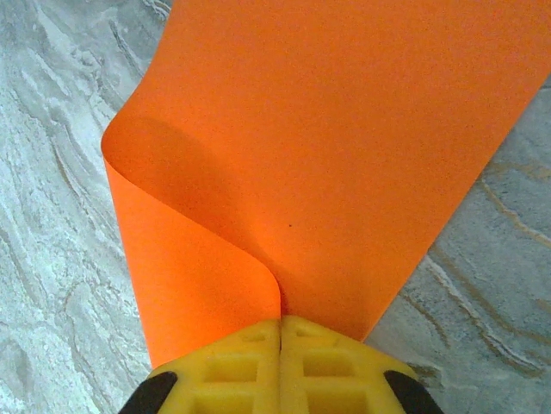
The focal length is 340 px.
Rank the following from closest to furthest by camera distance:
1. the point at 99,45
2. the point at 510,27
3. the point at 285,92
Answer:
the point at 510,27, the point at 285,92, the point at 99,45

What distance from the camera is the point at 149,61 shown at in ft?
0.36

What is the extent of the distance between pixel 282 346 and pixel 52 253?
0.12 metres

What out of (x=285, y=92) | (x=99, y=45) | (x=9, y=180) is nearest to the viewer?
(x=285, y=92)

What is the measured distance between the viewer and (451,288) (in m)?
0.08

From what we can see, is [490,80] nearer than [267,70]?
Yes

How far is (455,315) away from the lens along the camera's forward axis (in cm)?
7.7

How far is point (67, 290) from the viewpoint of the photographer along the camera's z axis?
0.461 ft

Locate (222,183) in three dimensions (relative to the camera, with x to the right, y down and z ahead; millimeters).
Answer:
(-16, -7, 98)

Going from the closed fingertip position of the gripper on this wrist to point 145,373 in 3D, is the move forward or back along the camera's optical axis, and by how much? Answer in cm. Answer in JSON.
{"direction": "forward", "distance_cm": 3.0}

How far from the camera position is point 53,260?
14.3cm

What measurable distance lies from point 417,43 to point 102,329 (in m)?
0.14

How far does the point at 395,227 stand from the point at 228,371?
0.163 ft

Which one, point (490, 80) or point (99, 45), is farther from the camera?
point (99, 45)

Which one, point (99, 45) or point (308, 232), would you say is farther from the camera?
point (99, 45)

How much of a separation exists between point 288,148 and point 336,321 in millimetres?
47

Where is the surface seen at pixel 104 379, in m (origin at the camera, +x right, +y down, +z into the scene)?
(-0.070, 0.069, 0.135)

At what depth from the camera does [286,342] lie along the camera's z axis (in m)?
0.08

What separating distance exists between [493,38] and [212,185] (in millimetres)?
76

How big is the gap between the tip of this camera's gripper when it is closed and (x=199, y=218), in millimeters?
41

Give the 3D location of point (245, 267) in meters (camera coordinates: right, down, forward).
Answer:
(-0.009, 0.017, 0.097)

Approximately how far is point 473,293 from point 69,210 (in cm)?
14.3

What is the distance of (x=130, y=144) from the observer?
0.367 feet

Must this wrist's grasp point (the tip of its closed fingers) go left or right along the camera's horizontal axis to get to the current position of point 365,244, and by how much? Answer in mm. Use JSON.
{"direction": "right", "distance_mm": 21}

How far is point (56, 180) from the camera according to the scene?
138 millimetres

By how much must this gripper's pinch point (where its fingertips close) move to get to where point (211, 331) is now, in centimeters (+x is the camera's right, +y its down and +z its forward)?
(-2.1, 0.3, 1.0)

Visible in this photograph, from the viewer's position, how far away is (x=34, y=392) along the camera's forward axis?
0.520 ft
